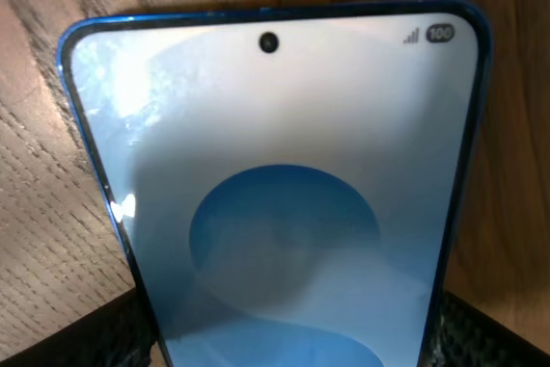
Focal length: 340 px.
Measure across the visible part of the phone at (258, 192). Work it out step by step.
Real size: about 7.8 cm
Edge pixels: (104, 198), (462, 185)
Size in pixels = sqrt((462 - 104)^2 + (198 - 185)^2) = 358 px
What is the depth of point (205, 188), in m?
0.072
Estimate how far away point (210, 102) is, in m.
0.064
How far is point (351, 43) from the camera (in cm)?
6.0
